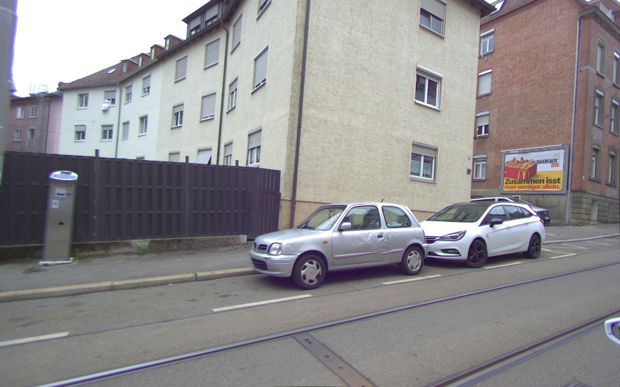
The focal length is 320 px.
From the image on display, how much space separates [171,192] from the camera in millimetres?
7782

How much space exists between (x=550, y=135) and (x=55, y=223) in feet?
83.1

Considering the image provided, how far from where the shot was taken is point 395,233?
610 cm

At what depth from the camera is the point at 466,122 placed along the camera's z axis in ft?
44.4

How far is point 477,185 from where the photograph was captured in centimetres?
2461

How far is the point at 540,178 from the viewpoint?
2071cm

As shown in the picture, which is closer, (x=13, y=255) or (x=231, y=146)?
(x=13, y=255)

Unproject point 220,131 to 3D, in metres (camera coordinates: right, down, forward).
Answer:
(-4.52, -3.06, 15.65)

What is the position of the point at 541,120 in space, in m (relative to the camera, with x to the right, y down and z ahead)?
(15.16, -4.78, 21.01)

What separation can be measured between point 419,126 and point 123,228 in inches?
398

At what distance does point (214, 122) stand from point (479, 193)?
20.1 m

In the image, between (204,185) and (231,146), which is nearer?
(204,185)

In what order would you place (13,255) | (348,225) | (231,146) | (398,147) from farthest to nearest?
(231,146), (398,147), (13,255), (348,225)

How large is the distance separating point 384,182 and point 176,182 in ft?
22.2

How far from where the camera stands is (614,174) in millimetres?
21899

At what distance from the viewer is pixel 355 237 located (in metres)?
5.62

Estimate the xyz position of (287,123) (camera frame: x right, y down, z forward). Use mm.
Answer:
(-727, -2011, 9201)

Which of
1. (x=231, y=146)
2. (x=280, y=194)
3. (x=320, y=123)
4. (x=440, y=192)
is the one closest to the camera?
(x=280, y=194)

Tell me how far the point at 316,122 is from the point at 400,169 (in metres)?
3.79

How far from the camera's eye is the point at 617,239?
41.0 feet

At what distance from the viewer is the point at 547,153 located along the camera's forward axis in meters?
20.1

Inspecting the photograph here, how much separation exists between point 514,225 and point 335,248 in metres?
5.47

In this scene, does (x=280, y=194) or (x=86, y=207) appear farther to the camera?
(x=280, y=194)
